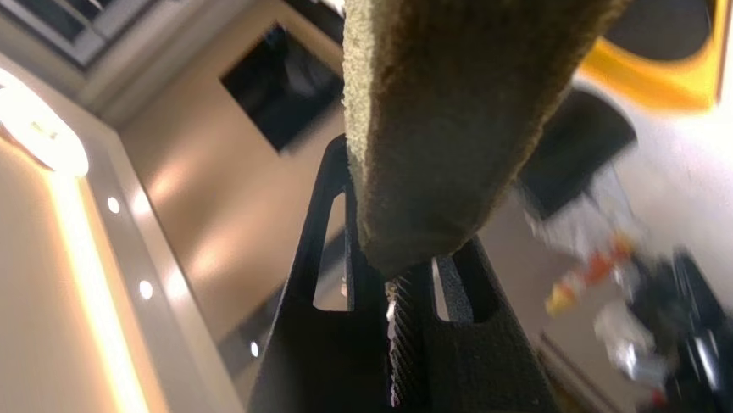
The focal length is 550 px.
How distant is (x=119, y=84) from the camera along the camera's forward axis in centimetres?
470.0

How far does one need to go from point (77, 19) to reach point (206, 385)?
3.200 m

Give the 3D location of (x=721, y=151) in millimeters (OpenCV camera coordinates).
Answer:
(415, -66, 665)

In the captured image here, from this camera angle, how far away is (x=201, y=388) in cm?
339.1

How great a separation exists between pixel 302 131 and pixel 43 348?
6.982 ft

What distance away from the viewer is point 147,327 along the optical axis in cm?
341.2

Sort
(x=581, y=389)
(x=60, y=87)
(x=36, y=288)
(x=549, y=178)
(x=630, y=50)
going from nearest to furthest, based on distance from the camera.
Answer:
(x=630, y=50), (x=549, y=178), (x=581, y=389), (x=36, y=288), (x=60, y=87)

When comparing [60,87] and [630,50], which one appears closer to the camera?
[630,50]

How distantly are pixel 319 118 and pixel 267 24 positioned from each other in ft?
4.034

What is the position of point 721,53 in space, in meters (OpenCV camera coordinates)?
(0.327, -0.142, 0.519)

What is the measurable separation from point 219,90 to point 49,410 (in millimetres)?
2794

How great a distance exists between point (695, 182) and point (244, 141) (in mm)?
3666

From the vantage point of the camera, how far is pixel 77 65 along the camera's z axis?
14.946 ft

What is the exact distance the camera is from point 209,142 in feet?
14.100

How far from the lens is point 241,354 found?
3.446 meters

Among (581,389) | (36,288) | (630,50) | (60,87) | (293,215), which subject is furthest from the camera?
(60,87)

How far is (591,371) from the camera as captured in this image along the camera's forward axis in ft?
7.358

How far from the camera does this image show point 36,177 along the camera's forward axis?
11.900 ft

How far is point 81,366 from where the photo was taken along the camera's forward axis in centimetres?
281.7

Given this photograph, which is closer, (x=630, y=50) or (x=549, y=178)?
(x=630, y=50)

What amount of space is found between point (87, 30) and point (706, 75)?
194.58 inches

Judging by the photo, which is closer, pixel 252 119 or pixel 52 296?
pixel 52 296

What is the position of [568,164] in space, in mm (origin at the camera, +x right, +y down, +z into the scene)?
(292, -63, 816)
